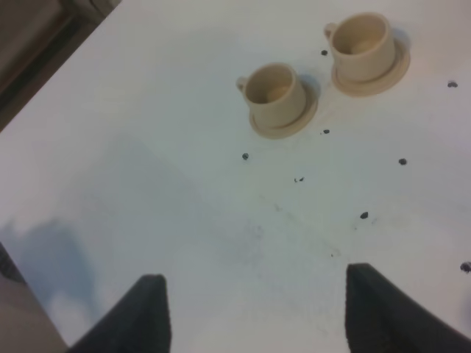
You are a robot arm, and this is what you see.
The hand-frame displacement from the fingertips to the handle at (329, 29) is 0.096 meters to the right, 0.038 meters up and 0.352 meters forward.
